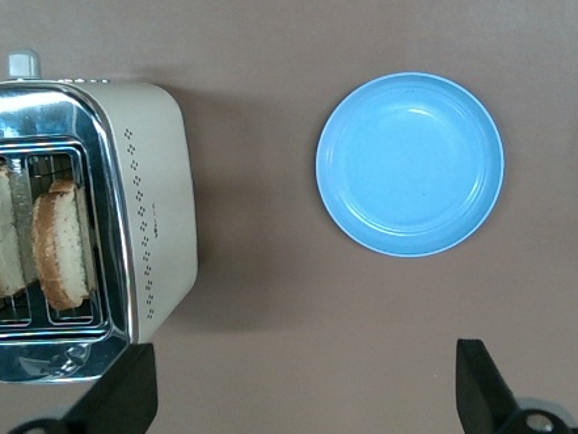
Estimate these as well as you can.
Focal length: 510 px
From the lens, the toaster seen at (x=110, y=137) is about 39.4 centimeters away.
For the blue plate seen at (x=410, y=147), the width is 19.9 centimeters.
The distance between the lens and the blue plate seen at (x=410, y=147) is 55.2 centimeters.
